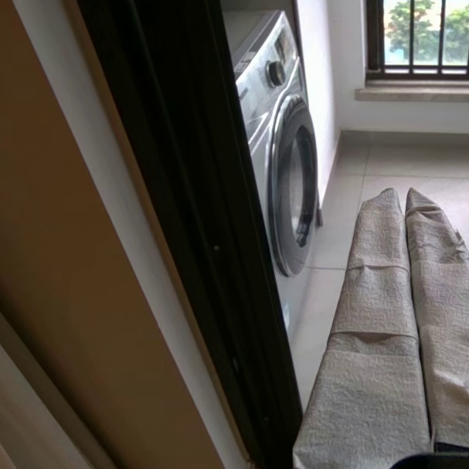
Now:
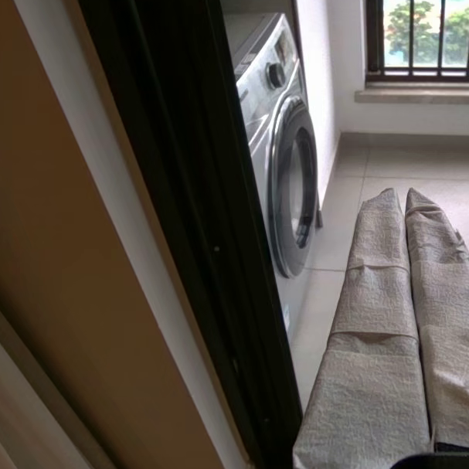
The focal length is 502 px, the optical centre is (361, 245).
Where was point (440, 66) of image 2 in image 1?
[441, 64]
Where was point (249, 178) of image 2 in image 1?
[248, 177]
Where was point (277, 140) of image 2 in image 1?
[277, 138]
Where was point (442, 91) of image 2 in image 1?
[442, 89]
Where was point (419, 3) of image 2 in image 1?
[419, 1]
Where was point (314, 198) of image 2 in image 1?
[314, 196]
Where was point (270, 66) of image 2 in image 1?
[270, 64]
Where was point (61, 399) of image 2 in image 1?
[61, 398]
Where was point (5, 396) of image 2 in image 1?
[4, 396]
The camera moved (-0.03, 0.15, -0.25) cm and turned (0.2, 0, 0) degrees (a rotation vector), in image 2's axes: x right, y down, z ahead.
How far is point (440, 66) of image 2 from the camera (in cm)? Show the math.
In image 1: (441, 64)
Lens distortion: small
Corrected for the turn = (441, 64) rotated by (-0.2, 0, 0) degrees = (441, 66)
Disparity in x = 441 − 440 = 1 px, too small to triangulate
Estimated depth ≈ 212.7 cm
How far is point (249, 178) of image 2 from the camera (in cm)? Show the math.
In image 1: (248, 177)
Lens distortion: small
Corrected for the turn = (248, 177) rotated by (-0.2, 0, 0) degrees = (248, 179)
Disparity in x = 248 − 249 = -1 px, too small to triangulate
Estimated depth ≈ 71.8 cm
